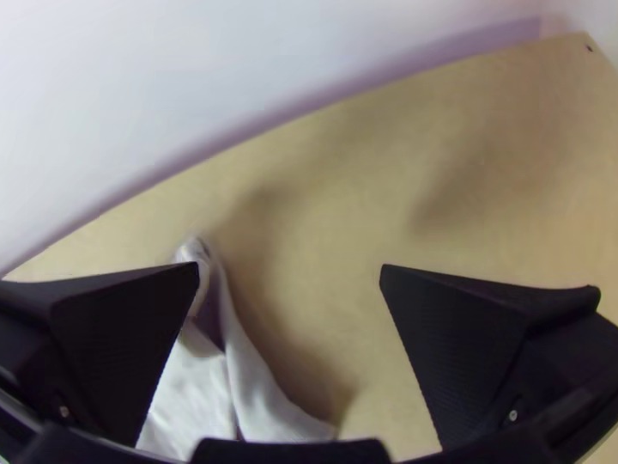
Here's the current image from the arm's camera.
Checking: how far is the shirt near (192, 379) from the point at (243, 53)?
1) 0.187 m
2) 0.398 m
1)
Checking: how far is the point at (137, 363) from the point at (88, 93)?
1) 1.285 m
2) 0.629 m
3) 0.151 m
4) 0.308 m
3)
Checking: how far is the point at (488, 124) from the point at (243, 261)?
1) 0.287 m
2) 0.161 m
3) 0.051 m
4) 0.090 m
2)
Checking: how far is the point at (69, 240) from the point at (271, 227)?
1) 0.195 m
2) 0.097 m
1)
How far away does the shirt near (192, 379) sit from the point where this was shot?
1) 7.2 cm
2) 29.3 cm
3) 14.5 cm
3)
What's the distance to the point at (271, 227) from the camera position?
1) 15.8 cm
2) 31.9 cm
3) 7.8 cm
1)
